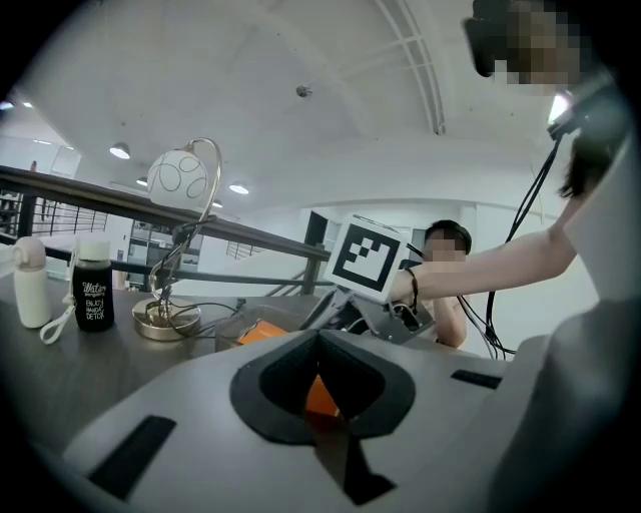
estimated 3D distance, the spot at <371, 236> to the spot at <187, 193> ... 0.321 m
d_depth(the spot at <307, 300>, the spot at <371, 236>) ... 0.585 m
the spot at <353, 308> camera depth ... 0.161 m
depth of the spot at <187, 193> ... 0.217 m
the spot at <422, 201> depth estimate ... 1.975 m
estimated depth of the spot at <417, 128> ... 1.903 m
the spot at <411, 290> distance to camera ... 0.148 m
